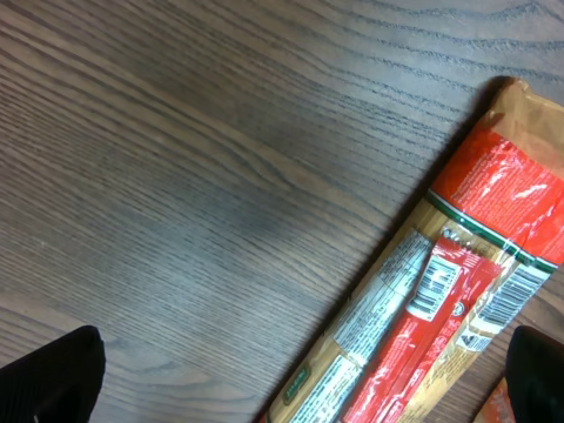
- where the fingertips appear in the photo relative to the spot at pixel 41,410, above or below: above
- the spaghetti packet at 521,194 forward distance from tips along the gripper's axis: 10 centimetres
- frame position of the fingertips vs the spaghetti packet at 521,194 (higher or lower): lower
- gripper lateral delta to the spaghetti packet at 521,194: 11 centimetres right
